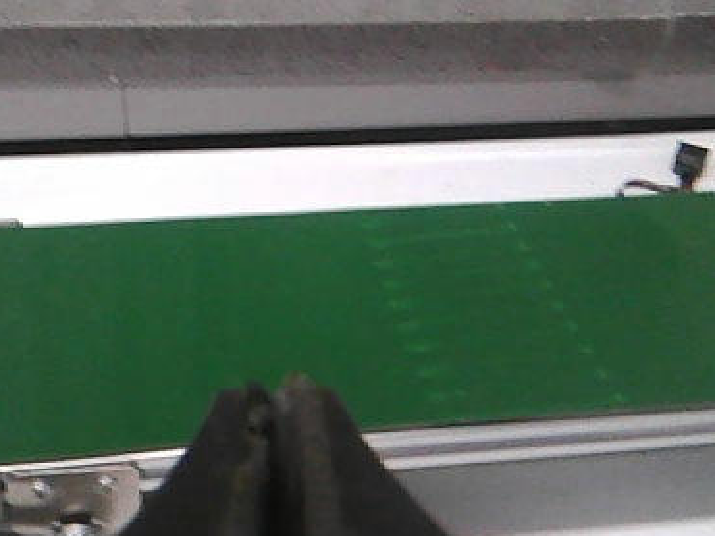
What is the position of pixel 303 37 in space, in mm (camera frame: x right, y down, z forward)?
(-36, -153, 624)

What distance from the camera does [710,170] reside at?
0.704 meters

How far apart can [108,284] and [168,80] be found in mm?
233

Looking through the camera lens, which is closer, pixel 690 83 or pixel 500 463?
pixel 500 463

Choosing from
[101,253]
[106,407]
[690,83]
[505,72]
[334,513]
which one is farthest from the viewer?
[690,83]

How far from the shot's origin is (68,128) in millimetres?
641

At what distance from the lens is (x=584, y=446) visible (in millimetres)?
410

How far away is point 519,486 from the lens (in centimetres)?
46.3

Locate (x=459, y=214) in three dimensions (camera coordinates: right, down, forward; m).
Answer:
(0.053, -0.028, 0.505)

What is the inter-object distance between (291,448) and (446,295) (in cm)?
35.7

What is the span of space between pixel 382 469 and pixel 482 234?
408mm

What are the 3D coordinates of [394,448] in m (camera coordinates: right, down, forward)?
(0.014, 0.072, 0.386)

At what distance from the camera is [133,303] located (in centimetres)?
42.7

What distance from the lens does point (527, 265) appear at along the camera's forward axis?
0.476m

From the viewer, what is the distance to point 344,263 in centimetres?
46.4

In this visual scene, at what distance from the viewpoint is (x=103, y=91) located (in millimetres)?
627

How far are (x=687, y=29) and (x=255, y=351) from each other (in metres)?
0.436

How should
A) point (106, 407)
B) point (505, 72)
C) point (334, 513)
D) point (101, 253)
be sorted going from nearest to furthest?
point (334, 513)
point (106, 407)
point (101, 253)
point (505, 72)

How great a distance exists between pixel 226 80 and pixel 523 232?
0.246m

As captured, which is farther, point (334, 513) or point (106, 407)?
point (106, 407)

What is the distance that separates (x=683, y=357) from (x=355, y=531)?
383 mm

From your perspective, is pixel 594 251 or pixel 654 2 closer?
pixel 594 251

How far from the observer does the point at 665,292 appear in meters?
0.471
